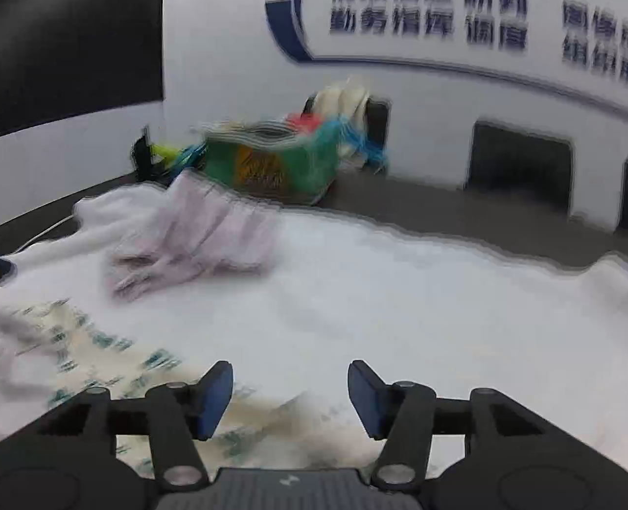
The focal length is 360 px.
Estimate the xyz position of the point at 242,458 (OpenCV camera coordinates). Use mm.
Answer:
(-43, 124, 195)

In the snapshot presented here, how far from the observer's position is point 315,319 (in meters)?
0.363

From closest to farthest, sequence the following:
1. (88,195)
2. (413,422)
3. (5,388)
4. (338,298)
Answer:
(413,422) < (5,388) < (338,298) < (88,195)

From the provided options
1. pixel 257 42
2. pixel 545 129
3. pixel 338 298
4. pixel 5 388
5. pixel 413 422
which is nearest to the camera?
pixel 413 422

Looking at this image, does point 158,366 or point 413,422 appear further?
point 158,366

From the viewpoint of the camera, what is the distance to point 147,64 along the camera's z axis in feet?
7.295

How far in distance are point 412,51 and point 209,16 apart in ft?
5.812

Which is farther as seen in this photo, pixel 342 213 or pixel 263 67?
pixel 263 67

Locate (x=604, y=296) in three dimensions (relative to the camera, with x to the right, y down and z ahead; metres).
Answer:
(0.413, 0.048, 0.390)

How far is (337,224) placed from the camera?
0.583 m

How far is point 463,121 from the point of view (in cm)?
220.5

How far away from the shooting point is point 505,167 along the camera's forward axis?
1.377 metres

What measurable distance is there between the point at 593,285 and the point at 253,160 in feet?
2.159

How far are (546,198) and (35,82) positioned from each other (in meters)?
2.690

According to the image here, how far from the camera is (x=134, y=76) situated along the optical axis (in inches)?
85.18

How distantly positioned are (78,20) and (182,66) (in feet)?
3.356

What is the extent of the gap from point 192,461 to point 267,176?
70.5 cm

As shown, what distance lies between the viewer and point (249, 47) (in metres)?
2.613

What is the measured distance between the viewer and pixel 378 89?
236.5 cm

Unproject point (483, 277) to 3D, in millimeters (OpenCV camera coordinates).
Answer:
(226, 27, 447)

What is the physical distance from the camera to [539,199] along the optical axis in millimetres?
1301

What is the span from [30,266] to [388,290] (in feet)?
1.755

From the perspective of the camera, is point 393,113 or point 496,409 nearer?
point 496,409
